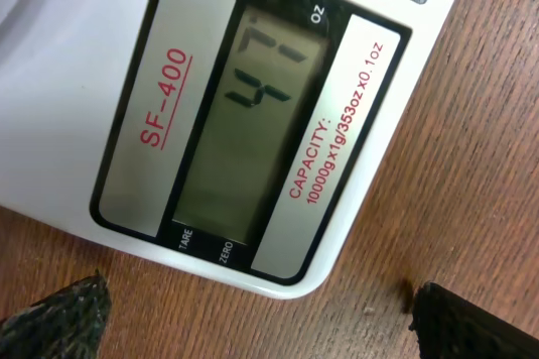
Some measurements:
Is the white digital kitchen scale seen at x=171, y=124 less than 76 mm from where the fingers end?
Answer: Yes
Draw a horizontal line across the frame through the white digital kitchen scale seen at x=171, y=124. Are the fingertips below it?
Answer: Yes
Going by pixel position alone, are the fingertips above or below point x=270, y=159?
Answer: Below
